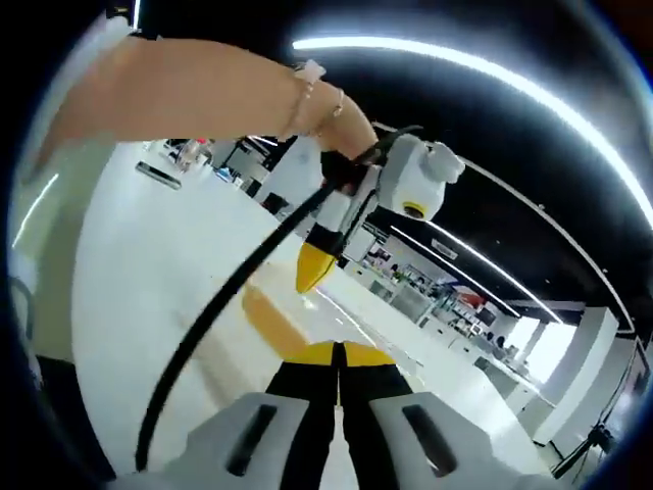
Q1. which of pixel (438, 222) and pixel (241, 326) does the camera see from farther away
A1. pixel (438, 222)

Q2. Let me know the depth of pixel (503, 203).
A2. around 2.39 m

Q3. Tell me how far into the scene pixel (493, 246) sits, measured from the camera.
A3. around 3.50 m

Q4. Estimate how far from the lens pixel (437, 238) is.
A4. around 4.41 m

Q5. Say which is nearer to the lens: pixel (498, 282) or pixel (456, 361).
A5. pixel (456, 361)

